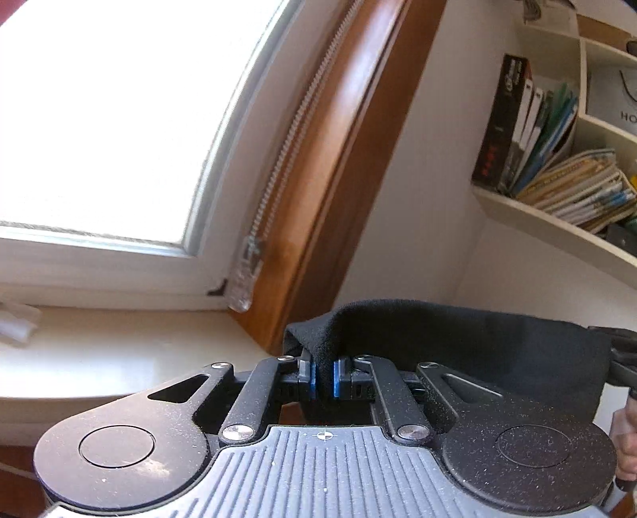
- Tell me how far into the scene the surface at <367, 74> sits, measured from the camera. (Unit: cm)
- around 27.4 cm
- The surface at <75, 241>: more than 45 cm from the lens or not? Yes or no?
- no
- Please give distance of the surface at <75, 241> from the surface at <367, 74>. (Unit: cm)
- around 36.6 cm
- What is the depth value of the surface at <93, 164>, in cm?
- around 22.7 cm
- Estimate how far from the lens the surface at <208, 431> is. (Unit: cm)
- around 6.6 cm
- The surface at <184, 282> and the surface at <510, 256>: which of them is farther from the lens?
- the surface at <510, 256>
